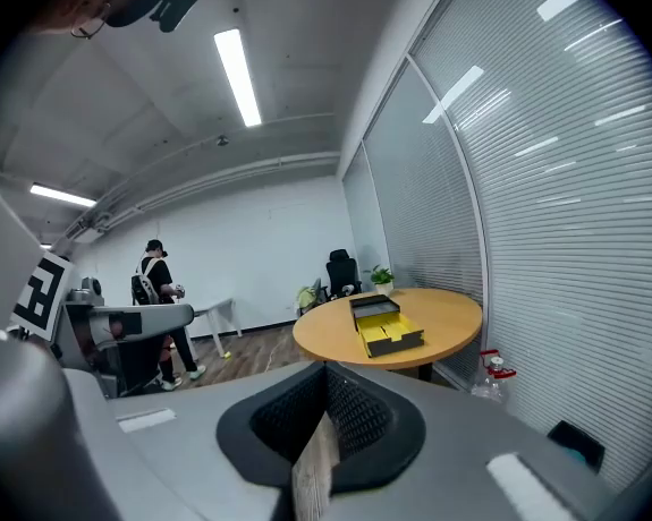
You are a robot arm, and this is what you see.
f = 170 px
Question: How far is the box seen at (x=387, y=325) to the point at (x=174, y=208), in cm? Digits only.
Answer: 412.1

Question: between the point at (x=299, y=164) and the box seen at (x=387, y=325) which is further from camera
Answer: point at (x=299, y=164)

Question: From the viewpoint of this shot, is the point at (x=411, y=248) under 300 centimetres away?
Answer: yes

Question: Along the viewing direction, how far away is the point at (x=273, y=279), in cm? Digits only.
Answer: 295.4

